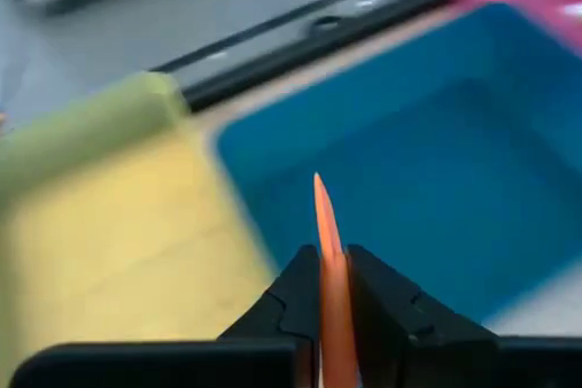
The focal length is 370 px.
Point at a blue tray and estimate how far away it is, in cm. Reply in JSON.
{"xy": [476, 142], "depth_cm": 30.0}
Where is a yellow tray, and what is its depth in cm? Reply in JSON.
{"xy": [91, 247], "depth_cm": 29.3}
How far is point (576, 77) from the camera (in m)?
0.26
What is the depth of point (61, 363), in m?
0.04
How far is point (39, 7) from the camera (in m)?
1.98
